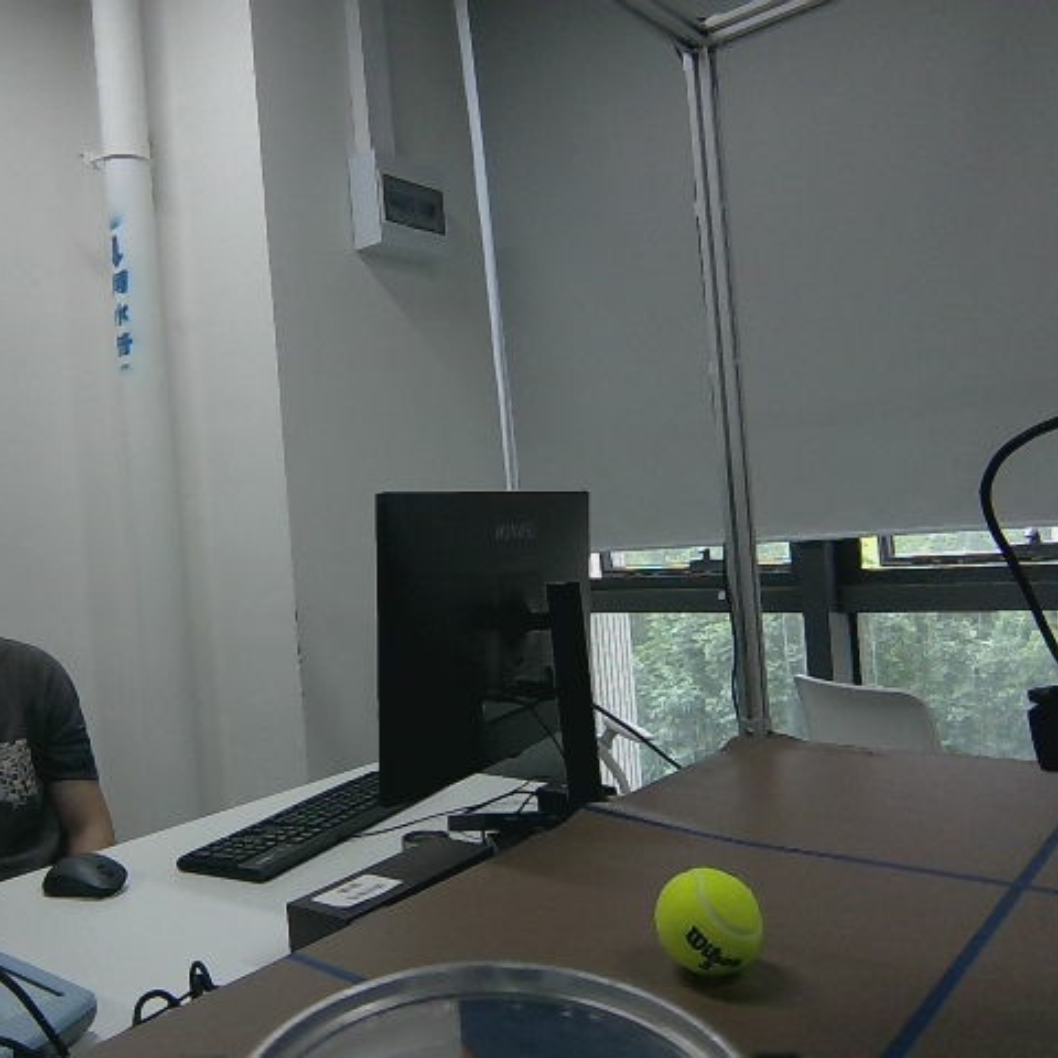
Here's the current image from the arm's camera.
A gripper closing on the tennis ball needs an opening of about 67 mm.
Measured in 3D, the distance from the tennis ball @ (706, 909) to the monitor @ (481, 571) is 555 mm.
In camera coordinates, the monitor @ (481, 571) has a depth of 1164 mm.
